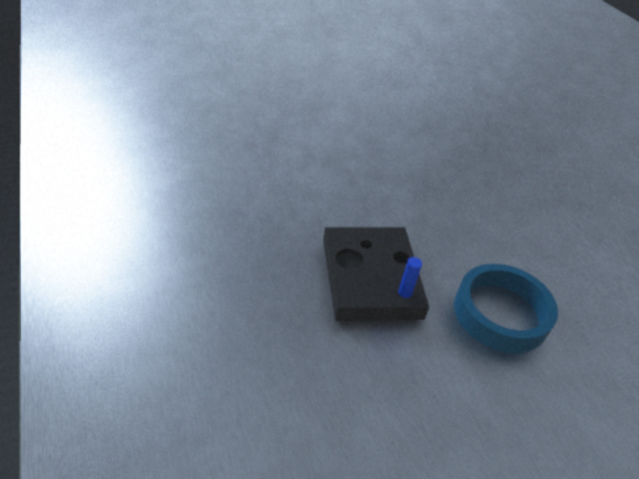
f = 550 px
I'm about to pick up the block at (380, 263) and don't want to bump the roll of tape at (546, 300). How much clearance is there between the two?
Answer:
Around 3 cm
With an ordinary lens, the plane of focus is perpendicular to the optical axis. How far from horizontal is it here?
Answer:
Around 46 deg
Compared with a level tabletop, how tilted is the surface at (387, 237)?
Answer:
Around 0 deg
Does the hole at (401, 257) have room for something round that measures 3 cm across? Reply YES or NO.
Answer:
NO
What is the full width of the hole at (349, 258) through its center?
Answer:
Around 3 cm
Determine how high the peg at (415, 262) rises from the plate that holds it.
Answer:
Around 4 cm
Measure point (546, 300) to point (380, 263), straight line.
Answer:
Around 17 cm
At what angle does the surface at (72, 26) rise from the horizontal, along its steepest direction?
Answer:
Around 0 deg
